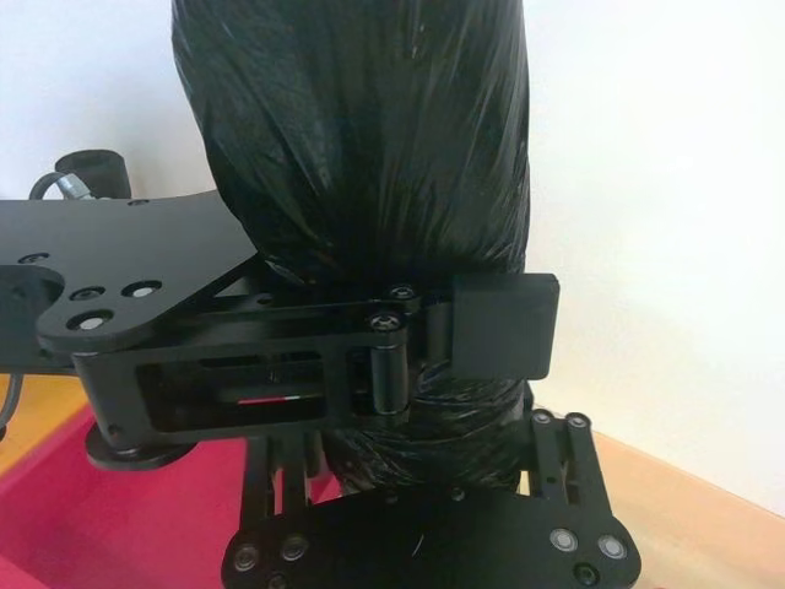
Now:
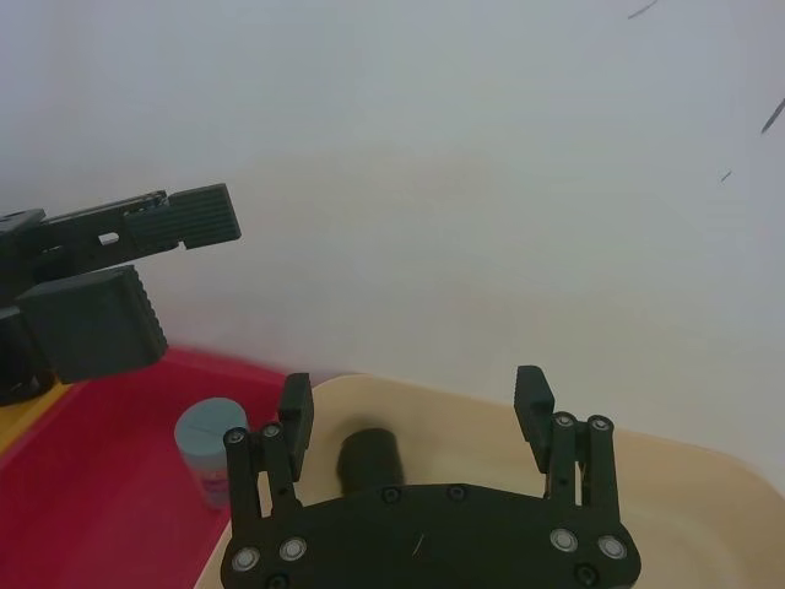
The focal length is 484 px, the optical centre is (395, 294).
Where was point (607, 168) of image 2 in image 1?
out of view
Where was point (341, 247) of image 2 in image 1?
hidden
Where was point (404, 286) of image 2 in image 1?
hidden
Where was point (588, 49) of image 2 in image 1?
out of view
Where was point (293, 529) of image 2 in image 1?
on the gripper
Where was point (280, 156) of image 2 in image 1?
hidden
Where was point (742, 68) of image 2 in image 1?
out of view
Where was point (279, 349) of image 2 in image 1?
hidden
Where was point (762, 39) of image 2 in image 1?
out of view
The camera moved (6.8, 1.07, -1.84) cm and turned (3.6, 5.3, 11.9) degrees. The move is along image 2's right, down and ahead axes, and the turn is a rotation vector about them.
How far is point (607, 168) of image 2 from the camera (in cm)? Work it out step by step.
In image 1: out of view, so can't triangulate
Depth ~ 26.3 cm
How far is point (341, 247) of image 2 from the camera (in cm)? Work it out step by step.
In image 1: hidden, so can't triangulate
Depth ~ 33.7 cm
